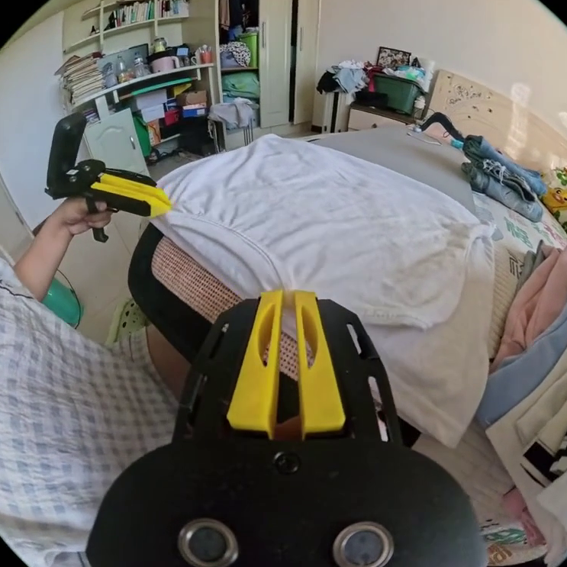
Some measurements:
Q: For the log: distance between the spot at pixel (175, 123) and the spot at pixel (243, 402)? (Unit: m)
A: I'd say 2.76 m.
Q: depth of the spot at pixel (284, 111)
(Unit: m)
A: The spot at pixel (284, 111) sits about 2.21 m away.
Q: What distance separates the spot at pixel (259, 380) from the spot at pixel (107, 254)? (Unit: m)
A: Straight line: 1.58 m.
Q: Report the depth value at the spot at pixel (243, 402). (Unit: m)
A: I'd say 0.06 m.
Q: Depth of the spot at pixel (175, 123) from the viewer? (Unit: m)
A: It's 1.82 m away.
